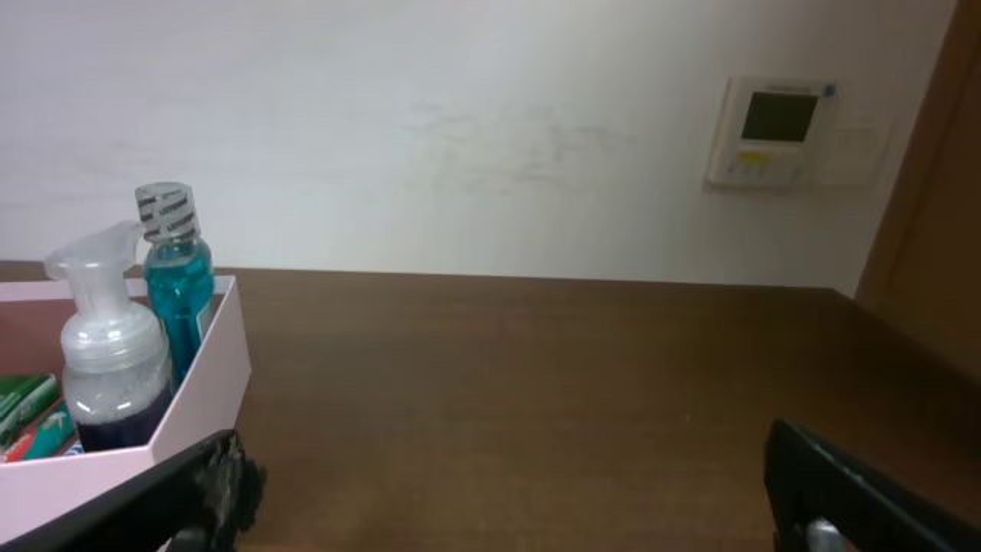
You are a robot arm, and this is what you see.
> Before grasping the bottle cap located at [164, 198], does the gripper need to go left?
Yes.
> Looking down from my wrist, is the teal mouthwash bottle off to my left?
Yes.
> For this image, determine the depth of the teal mouthwash bottle. Measure in centimetres. A rough figure will do. Reply in plain English.
The teal mouthwash bottle sits about 31 centimetres away.
> Depth estimate for the bottle cap located at [164, 198], please. Measure in centimetres. A rough figure will do. Reply in plain English.
Estimated at 30 centimetres.
